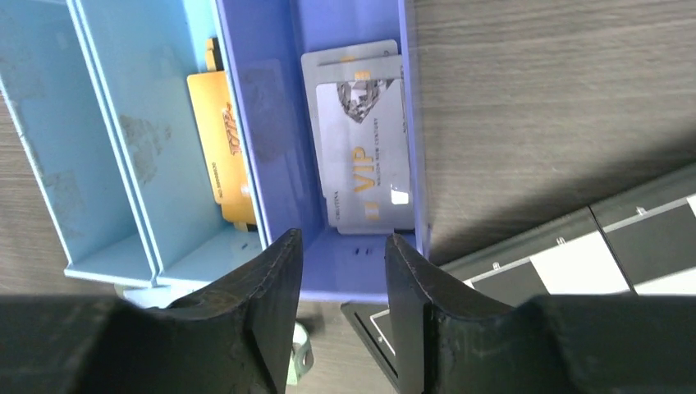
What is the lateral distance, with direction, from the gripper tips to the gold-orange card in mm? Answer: Roughly 81 mm to the left.
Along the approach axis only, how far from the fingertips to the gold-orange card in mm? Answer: 88 mm.
